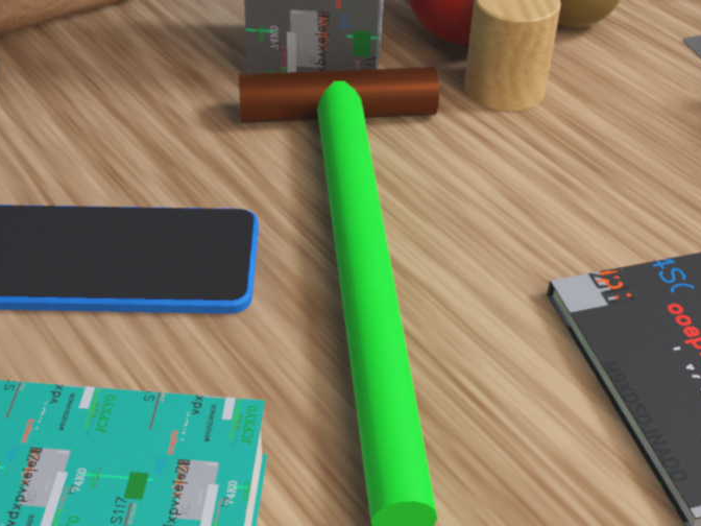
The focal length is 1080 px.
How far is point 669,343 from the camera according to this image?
0.479 meters

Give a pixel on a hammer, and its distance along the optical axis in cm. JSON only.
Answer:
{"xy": [364, 264], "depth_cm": 48.9}

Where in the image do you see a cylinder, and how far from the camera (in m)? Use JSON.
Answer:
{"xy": [510, 52], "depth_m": 0.596}

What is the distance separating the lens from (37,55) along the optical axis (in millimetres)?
656

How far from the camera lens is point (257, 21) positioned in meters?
0.611

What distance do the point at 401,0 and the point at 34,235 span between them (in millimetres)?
311

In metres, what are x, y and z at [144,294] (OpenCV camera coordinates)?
(-0.095, 0.015, 0.495)

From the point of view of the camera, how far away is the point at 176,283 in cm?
50.1

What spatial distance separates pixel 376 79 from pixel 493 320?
0.169 meters

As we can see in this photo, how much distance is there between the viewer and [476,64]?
61.4cm

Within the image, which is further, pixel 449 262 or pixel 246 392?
pixel 449 262

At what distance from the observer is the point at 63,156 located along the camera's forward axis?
1.915 feet

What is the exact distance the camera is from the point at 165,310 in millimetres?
496

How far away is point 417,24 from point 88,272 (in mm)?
295

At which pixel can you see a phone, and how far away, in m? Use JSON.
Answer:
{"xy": [106, 259], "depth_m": 0.512}

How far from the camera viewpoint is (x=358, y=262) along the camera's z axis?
0.491 metres

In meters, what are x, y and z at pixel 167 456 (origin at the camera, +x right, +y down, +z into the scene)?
(-0.067, 0.071, 0.396)

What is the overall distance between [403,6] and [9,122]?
0.264 m
